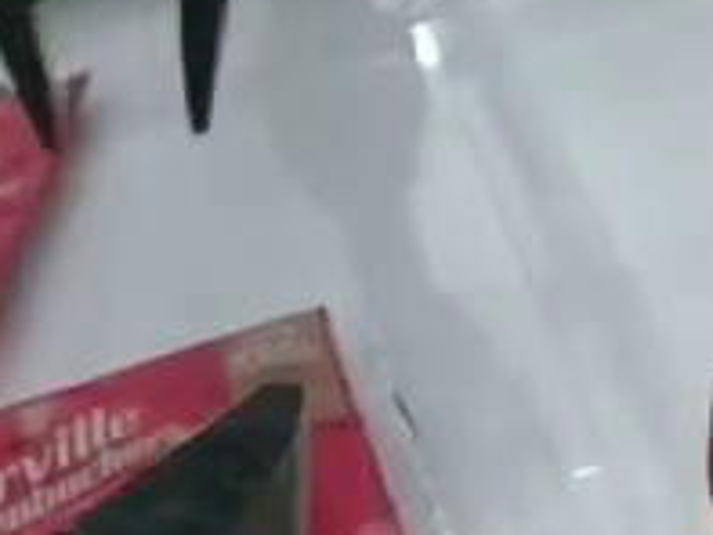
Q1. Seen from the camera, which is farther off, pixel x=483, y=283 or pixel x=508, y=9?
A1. Pixel x=508, y=9.

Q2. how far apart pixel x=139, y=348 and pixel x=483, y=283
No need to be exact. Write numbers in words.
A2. Ten centimetres.

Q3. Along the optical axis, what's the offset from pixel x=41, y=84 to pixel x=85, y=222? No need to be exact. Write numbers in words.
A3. Ten centimetres.

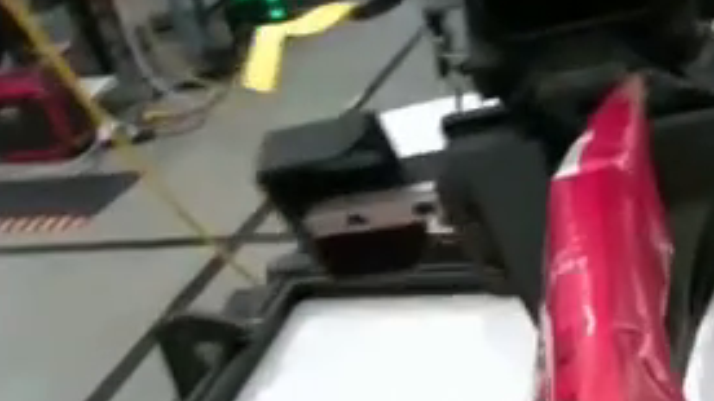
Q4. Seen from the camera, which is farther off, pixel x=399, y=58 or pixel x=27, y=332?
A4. Pixel x=399, y=58.

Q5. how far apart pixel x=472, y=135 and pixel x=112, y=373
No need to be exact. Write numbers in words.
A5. Two hundred thirty-three centimetres.

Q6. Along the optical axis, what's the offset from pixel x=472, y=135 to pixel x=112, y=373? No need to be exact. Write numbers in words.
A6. Two hundred seventeen centimetres.

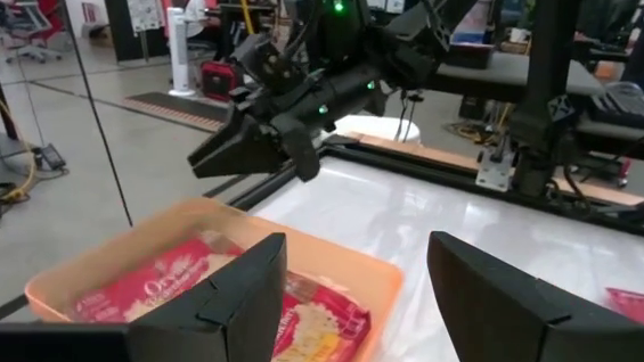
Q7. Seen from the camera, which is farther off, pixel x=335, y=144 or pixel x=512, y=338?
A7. Pixel x=335, y=144.

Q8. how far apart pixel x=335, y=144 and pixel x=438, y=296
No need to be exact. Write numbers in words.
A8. Sixty-seven centimetres.

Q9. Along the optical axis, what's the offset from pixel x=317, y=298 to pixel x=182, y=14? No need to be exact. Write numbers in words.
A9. Three hundred seventy-four centimetres.

